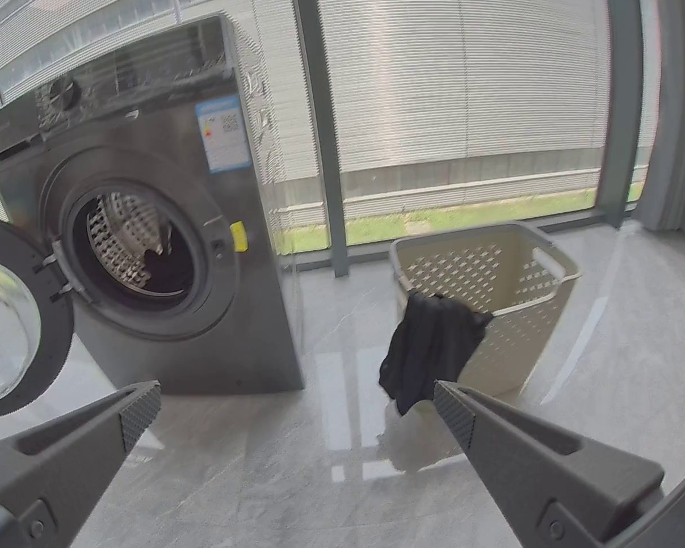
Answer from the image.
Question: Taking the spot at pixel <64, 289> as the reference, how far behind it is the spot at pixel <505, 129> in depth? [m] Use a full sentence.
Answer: The front-to-back separation from the spot at pixel <64, 289> back to the spot at pixel <505, 129> is 0.595 m.

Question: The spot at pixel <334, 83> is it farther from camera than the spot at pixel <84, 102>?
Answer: yes

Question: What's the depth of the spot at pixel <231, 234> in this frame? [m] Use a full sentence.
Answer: The camera's distance to the spot at pixel <231, 234> comes out to 0.483 m.

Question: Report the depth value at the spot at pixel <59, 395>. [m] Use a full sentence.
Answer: The spot at pixel <59, 395> has a depth from the camera of 0.682 m.

